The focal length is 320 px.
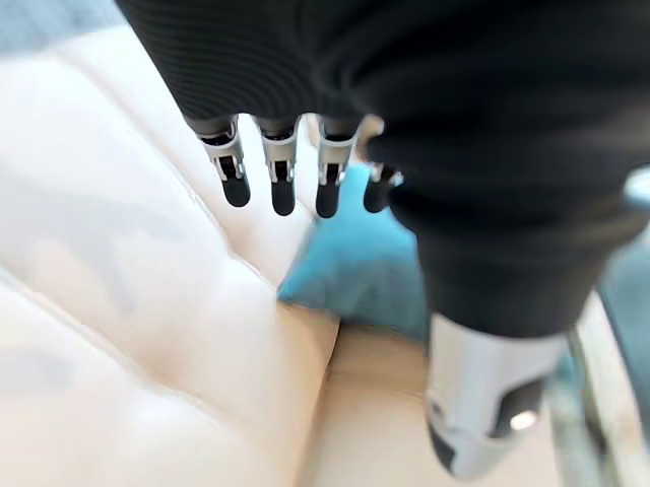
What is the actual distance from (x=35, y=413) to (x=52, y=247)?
0.392 ft

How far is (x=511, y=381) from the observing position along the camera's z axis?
0.273ft

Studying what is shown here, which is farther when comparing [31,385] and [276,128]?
[31,385]

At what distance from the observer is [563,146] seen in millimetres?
45

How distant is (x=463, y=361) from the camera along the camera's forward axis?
84 mm

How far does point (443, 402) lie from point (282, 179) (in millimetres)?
144

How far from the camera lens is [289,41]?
0.198 ft

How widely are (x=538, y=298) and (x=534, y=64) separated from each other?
0.042 m

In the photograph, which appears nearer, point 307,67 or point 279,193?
point 307,67

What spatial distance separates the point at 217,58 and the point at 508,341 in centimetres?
9.0

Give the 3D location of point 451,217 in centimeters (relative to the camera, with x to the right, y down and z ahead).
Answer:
(2.3, -0.9, 6.1)

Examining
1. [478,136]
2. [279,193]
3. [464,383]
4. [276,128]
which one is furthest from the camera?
[279,193]

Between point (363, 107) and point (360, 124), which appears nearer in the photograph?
point (363, 107)

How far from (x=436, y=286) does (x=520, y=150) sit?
1.38 inches

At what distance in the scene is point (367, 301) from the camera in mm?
497

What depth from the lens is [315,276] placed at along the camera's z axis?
0.472 metres

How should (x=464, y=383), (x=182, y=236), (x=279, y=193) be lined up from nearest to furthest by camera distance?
1. (x=464, y=383)
2. (x=279, y=193)
3. (x=182, y=236)

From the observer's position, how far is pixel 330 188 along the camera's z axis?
0.186 m

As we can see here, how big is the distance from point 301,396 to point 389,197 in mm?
431

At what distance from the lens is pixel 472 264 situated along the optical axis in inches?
2.50

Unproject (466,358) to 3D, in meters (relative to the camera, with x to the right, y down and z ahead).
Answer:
(0.035, 0.025, 0.083)

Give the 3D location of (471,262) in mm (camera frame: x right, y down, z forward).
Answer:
(28, 0, 63)

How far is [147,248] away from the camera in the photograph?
309 mm
